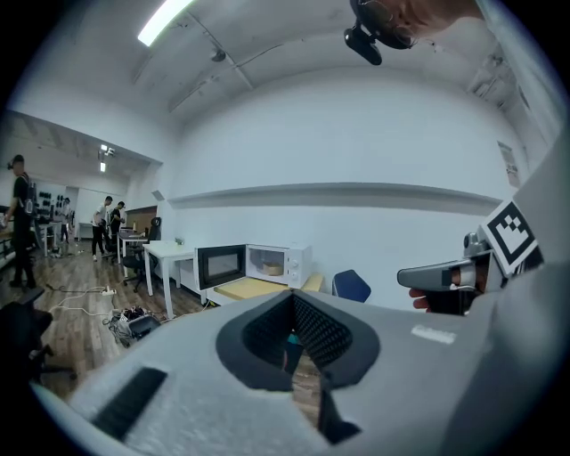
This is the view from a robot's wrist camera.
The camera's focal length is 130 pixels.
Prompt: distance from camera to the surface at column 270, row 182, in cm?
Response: 116.9 centimetres

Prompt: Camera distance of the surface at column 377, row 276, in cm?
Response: 95.1 centimetres

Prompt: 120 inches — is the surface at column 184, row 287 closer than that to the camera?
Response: yes

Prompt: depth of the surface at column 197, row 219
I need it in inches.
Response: 68.9 inches

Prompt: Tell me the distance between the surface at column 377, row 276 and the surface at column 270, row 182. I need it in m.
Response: 1.228 metres

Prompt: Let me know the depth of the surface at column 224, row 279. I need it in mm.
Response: 779 millimetres

